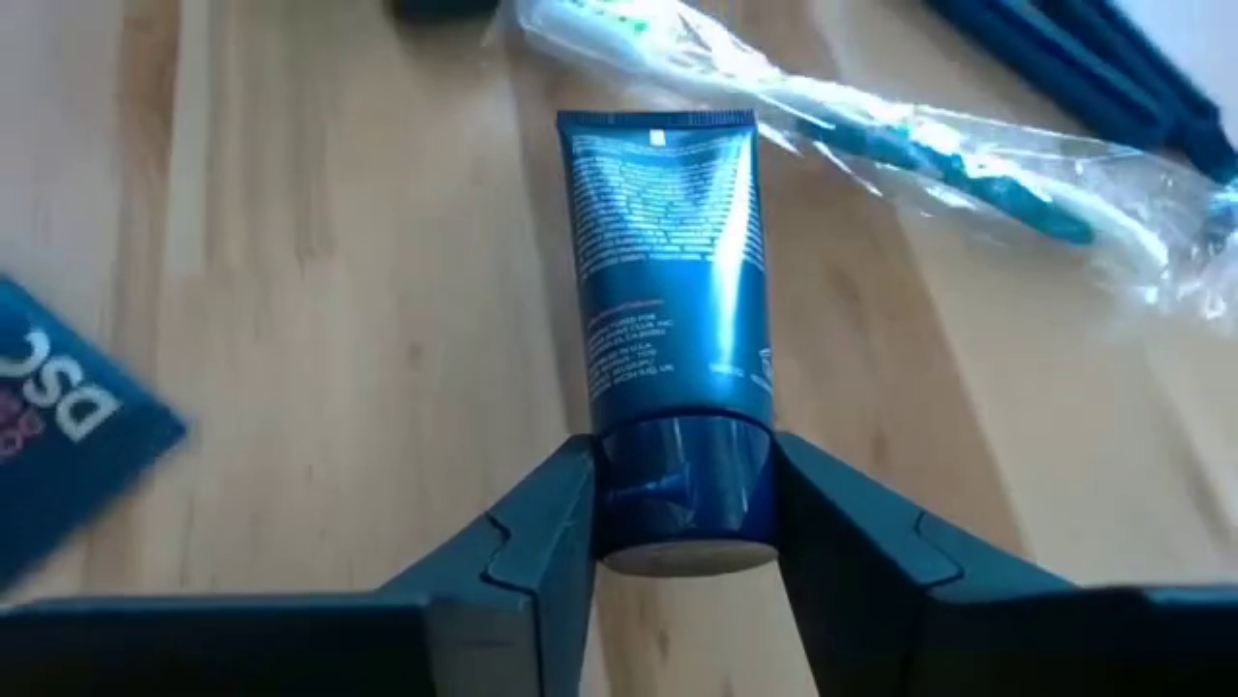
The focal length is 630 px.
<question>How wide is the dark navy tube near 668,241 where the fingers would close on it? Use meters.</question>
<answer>Close to 0.030 m.</answer>
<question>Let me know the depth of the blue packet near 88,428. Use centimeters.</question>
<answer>Maybe 12.5 cm.</answer>
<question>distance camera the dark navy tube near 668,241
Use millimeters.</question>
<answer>I'd say 112 mm.</answer>
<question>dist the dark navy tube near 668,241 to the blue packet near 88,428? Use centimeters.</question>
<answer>Roughly 12.3 cm in a straight line.</answer>
